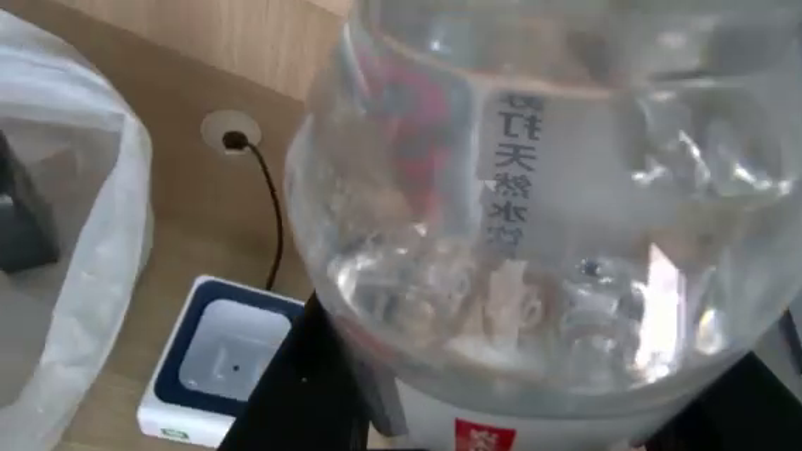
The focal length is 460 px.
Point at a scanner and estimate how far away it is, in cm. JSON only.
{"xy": [219, 360], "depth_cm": 34.5}
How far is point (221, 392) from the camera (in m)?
0.34
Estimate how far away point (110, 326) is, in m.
0.32
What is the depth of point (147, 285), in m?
0.39
